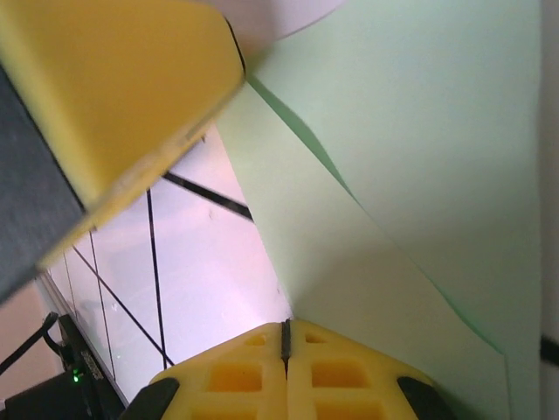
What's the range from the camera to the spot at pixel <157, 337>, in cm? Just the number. 18.1
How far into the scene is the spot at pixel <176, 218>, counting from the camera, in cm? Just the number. 13.3
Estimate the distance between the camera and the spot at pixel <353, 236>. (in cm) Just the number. 7.4
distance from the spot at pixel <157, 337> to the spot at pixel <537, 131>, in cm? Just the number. 18.3
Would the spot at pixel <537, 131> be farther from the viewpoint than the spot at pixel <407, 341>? No.
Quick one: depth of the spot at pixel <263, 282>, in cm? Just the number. 10.1
